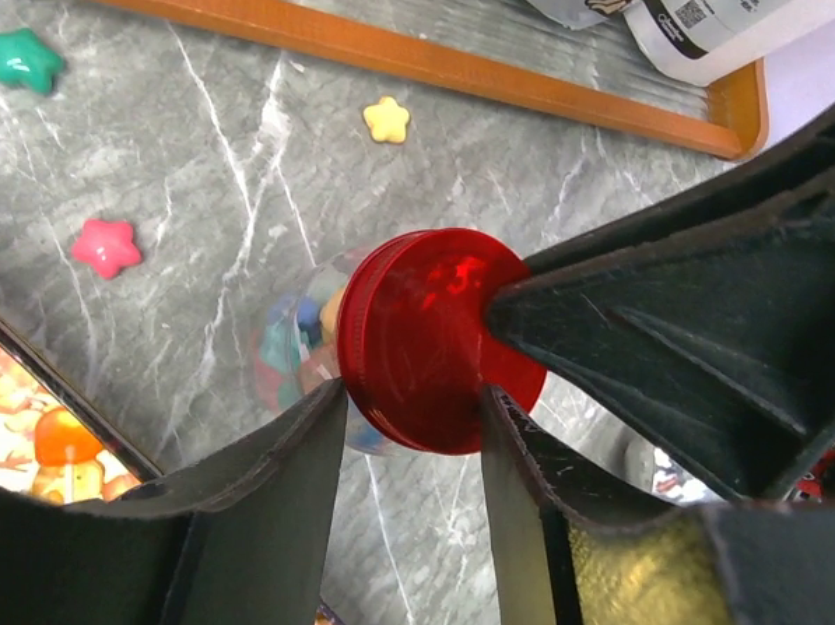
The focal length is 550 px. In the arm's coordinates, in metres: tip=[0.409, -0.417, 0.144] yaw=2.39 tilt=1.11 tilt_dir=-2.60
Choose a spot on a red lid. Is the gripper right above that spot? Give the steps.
Red lid: pixel (417, 351)
Going straight down, the gripper lands at: (411, 395)
Gap right in the picture: about -0.001 m
Gap up in the picture: about 0.011 m
Picture right, in the arm's axes = (cos(yaw), sin(yaw)) = (cos(2.39), sin(2.39)) = (-0.731, 0.683)
Picture up, in the arm's axes = (-sin(yaw), cos(yaw)) = (-0.683, -0.731)
Move = gap right * picture right + gap up * picture up = -0.001 * (-0.731, 0.683) + 0.011 * (-0.683, -0.731) = (-0.007, -0.009) m
Goal = tip + move = (0.409, -0.417) + (-0.007, -0.009) = (0.402, -0.426) m
Distance to move = sqrt((-0.007)^2 + (-0.009)^2) = 0.011 m
Lined up (within 0.02 m)? 0.011 < 0.02, so yes
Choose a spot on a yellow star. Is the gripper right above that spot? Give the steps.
Yellow star: pixel (386, 120)
Going straight down, the gripper lands at: (411, 395)
Gap right in the picture: about 0.035 m (as if seen from straight overhead; perspective puts the point's pixel left of the landing spot)
Gap up in the picture: about 0.142 m
Picture right, in the arm's axes = (cos(yaw), sin(yaw)) = (cos(2.39), sin(2.39)) = (-0.731, 0.683)
Picture up, in the arm's axes = (-sin(yaw), cos(yaw)) = (-0.683, -0.731)
Move = gap right * picture right + gap up * picture up = 0.035 * (-0.731, 0.683) + 0.142 * (-0.683, -0.731) = (-0.123, -0.080) m
Goal = tip + move = (0.409, -0.417) + (-0.123, -0.080) = (0.286, -0.497) m
Distance to move = sqrt((-0.123)^2 + (-0.080)^2) = 0.147 m
Lined up (within 0.02 m)? 0.147 >= 0.02, so no
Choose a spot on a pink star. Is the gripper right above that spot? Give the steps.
Pink star: pixel (104, 243)
Going straight down, the gripper lands at: (411, 395)
Gap right in the picture: about -0.082 m
Gap up in the picture: about 0.060 m
Picture right, in the arm's axes = (cos(yaw), sin(yaw)) = (cos(2.39), sin(2.39)) = (-0.731, 0.683)
Picture up, in the arm's axes = (-sin(yaw), cos(yaw)) = (-0.683, -0.731)
Move = gap right * picture right + gap up * picture up = -0.082 * (-0.731, 0.683) + 0.060 * (-0.683, -0.731) = (0.019, -0.100) m
Goal = tip + move = (0.409, -0.417) + (0.019, -0.100) = (0.428, -0.517) m
Distance to move = sqrt(0.019^2 + (-0.100)^2) = 0.102 m
Lined up (within 0.02 m)? 0.102 >= 0.02, so no
